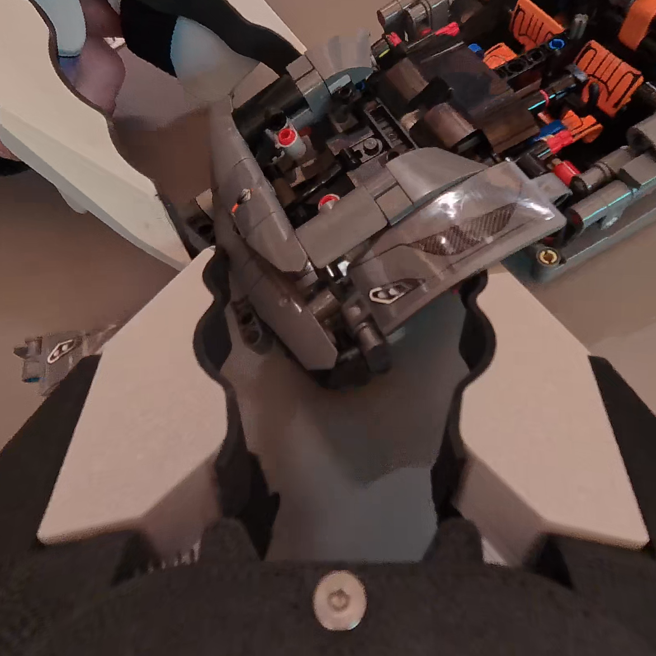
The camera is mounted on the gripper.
Under 7 centimetres from the camera, the point at x=576, y=163? True or false? false
How far does the point at x=433, y=510 lie from the point of view of this shot in cm? Round it. 15 centimetres
Estimate depth: the point at x=513, y=352. (Unit: cm) Round it. 9 centimetres
Depth estimate for the point at x=145, y=291, please. (Unit: cm) Round it. 21 centimetres
Quick one: depth of the point at x=166, y=326 in cm? Round it. 10 centimetres
What is the distance between the point at x=433, y=510 and the point at x=513, y=352, measured point to point in cm? Round it. 8 centimetres
